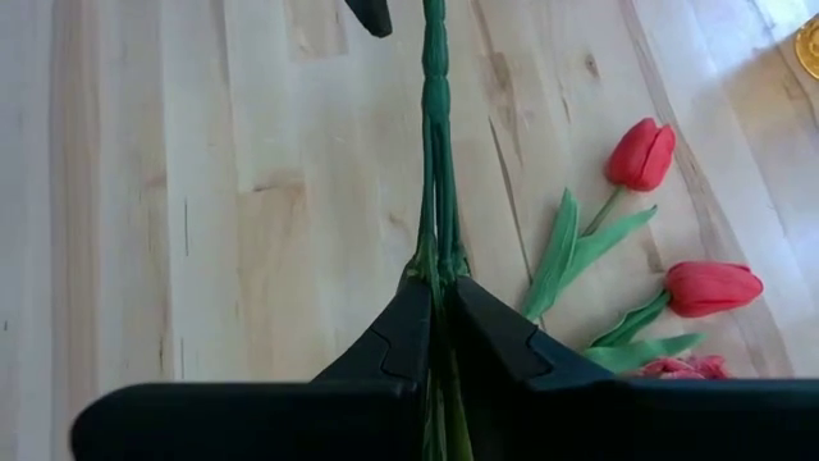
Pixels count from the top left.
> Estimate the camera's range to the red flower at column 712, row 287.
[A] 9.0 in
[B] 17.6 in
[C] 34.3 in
A
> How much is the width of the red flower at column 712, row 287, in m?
0.028 m
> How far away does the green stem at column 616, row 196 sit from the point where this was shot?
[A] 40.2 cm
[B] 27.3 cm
B
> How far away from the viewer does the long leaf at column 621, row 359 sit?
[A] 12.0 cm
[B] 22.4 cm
B
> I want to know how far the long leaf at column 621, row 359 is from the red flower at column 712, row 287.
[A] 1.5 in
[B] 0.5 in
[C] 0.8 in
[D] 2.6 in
D
